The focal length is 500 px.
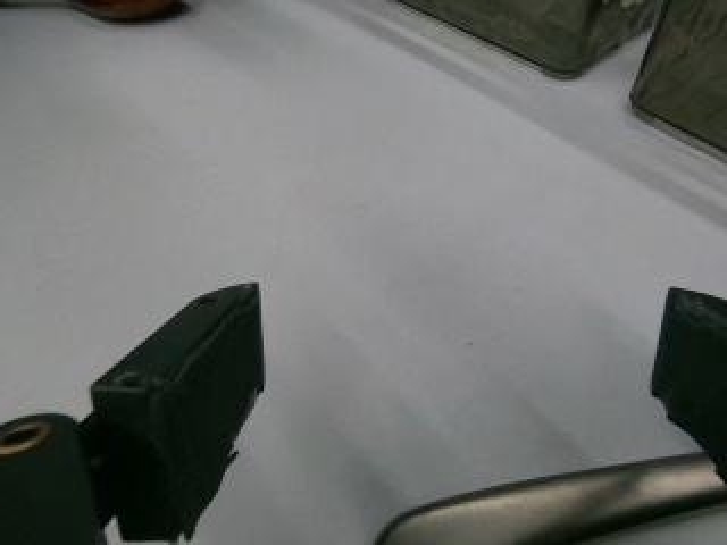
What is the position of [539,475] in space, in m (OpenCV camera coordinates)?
(0.041, 0.047, 0.110)

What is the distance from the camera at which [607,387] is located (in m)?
0.12

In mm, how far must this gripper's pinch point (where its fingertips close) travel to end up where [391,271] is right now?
42

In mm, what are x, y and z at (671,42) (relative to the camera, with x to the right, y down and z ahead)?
(105, -79, 158)

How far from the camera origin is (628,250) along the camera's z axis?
146 millimetres

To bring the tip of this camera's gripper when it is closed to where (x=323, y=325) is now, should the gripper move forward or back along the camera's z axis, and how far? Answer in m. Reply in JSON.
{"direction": "forward", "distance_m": 0.031}

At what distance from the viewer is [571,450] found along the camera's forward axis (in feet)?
0.37

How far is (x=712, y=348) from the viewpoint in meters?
0.07

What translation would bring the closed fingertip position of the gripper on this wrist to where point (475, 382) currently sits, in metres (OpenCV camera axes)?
(0.010, 0.022, 0.015)

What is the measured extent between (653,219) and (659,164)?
0.03 meters

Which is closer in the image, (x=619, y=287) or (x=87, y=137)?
(x=619, y=287)

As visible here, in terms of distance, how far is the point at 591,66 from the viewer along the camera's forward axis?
0.21 m

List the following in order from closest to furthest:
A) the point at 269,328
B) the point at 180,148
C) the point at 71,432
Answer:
the point at 71,432
the point at 269,328
the point at 180,148

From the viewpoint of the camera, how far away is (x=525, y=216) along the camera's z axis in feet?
0.52

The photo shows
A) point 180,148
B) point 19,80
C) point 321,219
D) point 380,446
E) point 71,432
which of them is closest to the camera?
point 71,432

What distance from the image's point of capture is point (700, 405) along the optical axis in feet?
0.25

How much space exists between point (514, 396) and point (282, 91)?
16.2cm

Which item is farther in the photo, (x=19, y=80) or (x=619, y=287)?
(x=19, y=80)

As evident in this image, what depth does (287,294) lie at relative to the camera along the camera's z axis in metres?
0.15

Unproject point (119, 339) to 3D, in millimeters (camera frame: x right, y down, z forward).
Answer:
(-69, 19, 147)

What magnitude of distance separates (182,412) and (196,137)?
163 mm

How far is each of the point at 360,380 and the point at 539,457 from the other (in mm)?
48

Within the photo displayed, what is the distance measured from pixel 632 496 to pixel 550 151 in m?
0.12

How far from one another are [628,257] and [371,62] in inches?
5.69

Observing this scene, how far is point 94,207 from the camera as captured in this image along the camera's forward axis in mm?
184

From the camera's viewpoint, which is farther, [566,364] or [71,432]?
[566,364]

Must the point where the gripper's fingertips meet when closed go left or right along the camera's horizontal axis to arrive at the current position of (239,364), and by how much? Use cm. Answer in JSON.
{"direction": "left", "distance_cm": 3.9}
